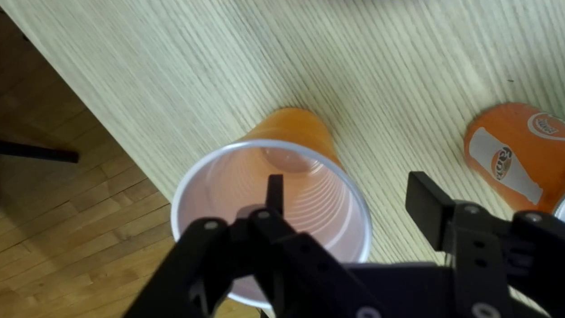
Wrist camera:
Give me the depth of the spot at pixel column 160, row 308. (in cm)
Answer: 8.1
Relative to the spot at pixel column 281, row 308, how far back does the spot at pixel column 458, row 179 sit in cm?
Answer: 15.2
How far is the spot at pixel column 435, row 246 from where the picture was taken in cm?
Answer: 13.6
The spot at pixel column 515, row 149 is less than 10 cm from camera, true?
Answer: No.
